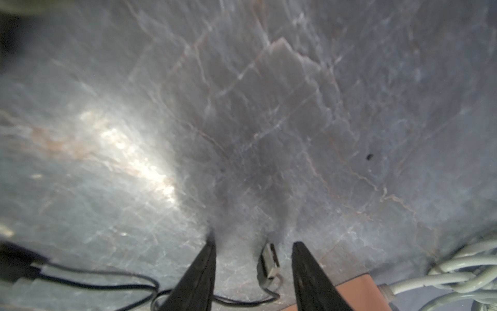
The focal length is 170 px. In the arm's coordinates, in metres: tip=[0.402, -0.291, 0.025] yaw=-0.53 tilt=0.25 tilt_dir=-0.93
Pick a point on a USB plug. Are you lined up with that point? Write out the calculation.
USB plug: at (268, 259)
Going straight down, the gripper lands at: (248, 241)
Offset right in the image ≈ 0.009 m
Offset up in the image ≈ -0.006 m
Image right, in the arm's axes = (cos(yaw), sin(yaw)) = (cos(-0.53), sin(-0.53)) = (0.863, -0.506)
Image up, in the arm's axes = (-sin(yaw), cos(yaw)) = (0.506, 0.863)
Move = offset right × image right + offset up × image up = 0.009 × (0.863, -0.506) + (-0.006) × (0.506, 0.863) = (0.005, -0.010) m
Goal = tip + move = (0.402, -0.291) + (0.005, -0.010) = (0.407, -0.301) m
Length of the move = √(0.005² + (-0.010)²) = 0.011 m
Lined up (within 0.02 m)? 0.011 < 0.02, so yes
